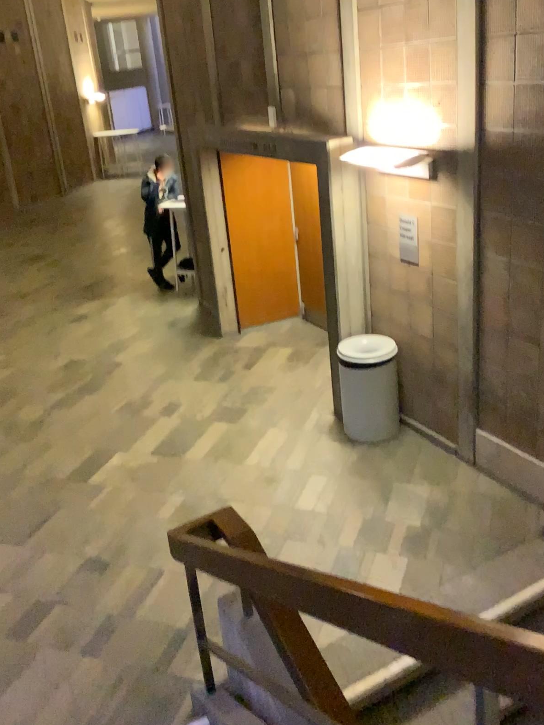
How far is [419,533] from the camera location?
4.64 meters

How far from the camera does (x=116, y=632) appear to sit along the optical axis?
4079 millimetres

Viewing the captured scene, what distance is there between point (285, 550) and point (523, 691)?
11.1 feet

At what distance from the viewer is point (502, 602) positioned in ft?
13.2

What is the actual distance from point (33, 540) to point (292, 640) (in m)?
2.81

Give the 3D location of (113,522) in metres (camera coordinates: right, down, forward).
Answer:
(-1.07, 1.07, 5.00)

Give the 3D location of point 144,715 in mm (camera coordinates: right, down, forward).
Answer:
(-598, 1654, 3542)

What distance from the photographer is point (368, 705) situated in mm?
3341

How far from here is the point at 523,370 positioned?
456cm

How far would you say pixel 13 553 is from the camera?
4824 mm

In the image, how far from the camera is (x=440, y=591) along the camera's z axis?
4.18 meters

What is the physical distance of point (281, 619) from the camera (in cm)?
266

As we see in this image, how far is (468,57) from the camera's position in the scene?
4.17m

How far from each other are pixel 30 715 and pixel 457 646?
2.94 metres

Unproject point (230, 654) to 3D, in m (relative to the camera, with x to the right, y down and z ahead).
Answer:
(-0.18, 1.30, 3.34)
